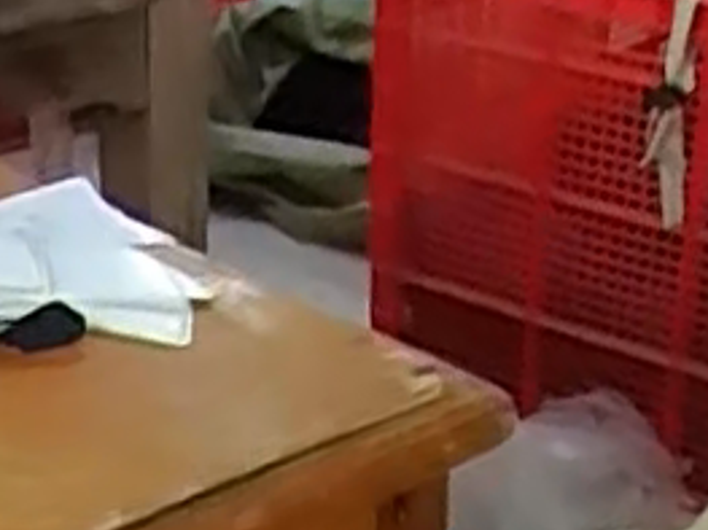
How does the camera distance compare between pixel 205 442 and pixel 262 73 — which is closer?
pixel 205 442

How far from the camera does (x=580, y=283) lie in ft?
5.933

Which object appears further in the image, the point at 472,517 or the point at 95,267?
the point at 472,517

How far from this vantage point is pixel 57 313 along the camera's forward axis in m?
0.745

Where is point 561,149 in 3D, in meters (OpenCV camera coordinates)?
(0.216, -0.121, 1.766)

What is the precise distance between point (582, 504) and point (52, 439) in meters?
1.034

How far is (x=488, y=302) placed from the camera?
1841 mm

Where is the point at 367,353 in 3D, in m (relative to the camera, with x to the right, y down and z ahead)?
(0.006, 0.040, 0.751)

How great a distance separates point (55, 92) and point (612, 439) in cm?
64.4

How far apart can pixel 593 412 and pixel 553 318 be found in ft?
0.567

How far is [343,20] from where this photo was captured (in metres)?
2.551

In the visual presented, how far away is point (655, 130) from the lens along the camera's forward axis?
5.296 ft

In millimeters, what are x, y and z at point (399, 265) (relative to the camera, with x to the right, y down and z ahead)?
(50, 0, 1835)

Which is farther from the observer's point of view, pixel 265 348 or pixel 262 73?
pixel 262 73

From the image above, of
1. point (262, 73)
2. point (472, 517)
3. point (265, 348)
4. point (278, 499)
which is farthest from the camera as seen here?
point (262, 73)

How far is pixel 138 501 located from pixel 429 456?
135mm

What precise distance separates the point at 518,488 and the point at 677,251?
0.318 metres

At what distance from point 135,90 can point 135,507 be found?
0.905 meters

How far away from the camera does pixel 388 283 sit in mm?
1848

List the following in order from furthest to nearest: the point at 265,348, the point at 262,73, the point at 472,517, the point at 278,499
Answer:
1. the point at 262,73
2. the point at 472,517
3. the point at 265,348
4. the point at 278,499

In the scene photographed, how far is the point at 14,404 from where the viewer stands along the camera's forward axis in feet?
2.229

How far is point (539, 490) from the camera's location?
5.154 feet

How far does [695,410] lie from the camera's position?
172.3cm
